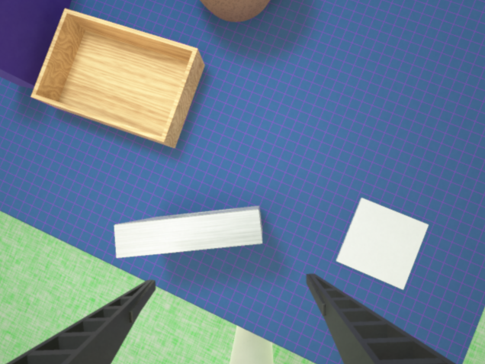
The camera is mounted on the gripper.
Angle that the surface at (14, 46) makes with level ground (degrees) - 90 deg
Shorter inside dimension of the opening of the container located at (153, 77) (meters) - 0.076 metres
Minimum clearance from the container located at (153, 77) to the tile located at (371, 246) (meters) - 0.169 metres
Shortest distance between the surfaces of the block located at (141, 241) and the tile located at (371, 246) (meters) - 0.068 metres
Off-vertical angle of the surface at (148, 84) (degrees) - 90 deg
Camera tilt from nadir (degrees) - 5 deg
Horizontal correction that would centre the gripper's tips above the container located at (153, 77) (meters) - 0.184 metres
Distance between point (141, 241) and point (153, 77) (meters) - 0.156 metres
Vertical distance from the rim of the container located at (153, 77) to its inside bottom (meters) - 0.024 metres
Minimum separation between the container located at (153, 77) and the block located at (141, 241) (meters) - 0.060 metres
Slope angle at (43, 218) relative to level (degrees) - 0 deg
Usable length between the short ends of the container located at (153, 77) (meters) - 0.118 metres
